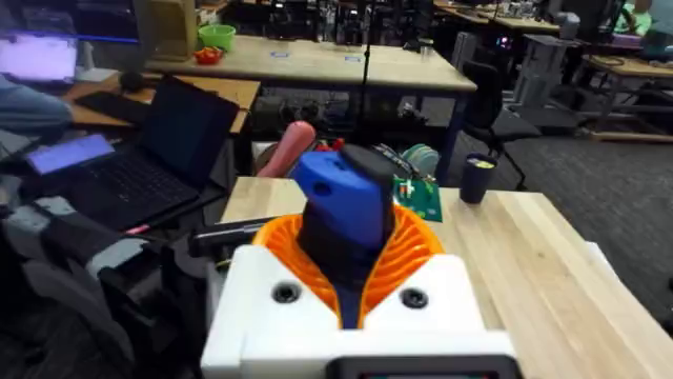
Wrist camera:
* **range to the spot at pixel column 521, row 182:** 2.76 m
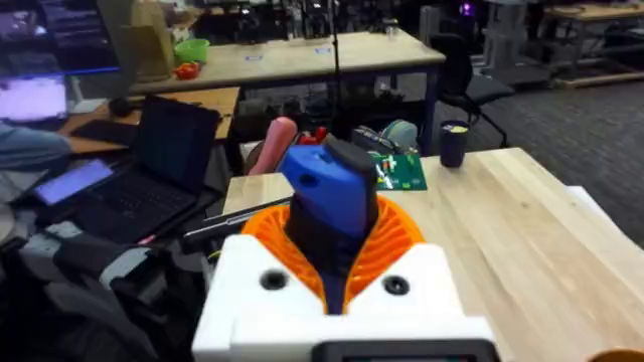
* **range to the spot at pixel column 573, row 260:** 0.64 m
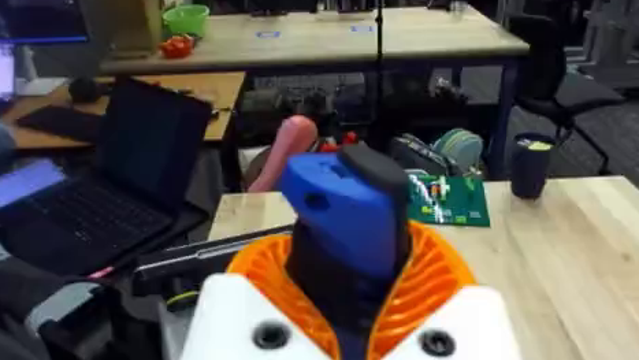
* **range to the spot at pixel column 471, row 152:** 1.19 m
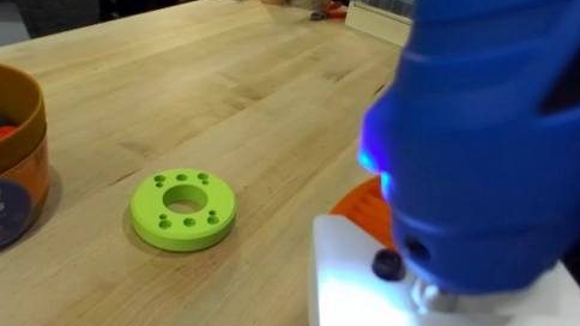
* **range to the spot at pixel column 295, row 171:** 0.45 m
